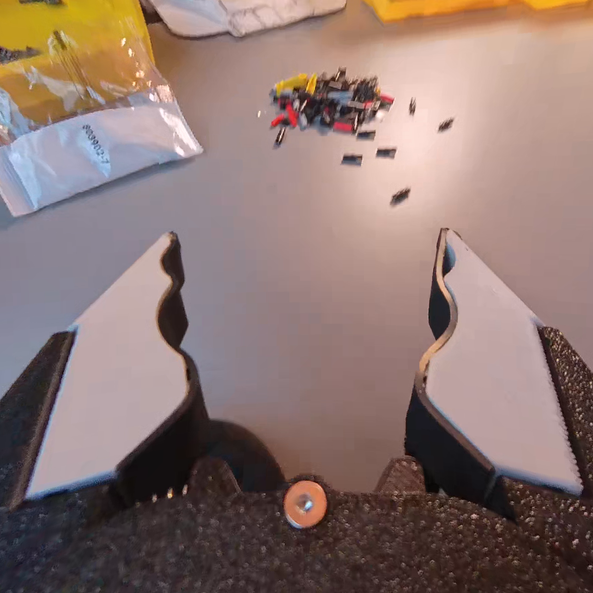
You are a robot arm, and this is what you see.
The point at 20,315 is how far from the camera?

22.4 cm

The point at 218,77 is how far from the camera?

35.8 cm

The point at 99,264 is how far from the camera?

24.2 cm

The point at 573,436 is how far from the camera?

6.5 cm

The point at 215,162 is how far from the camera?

29.4 cm

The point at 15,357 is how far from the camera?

21.1 cm

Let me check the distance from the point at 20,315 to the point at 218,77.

27.7 cm

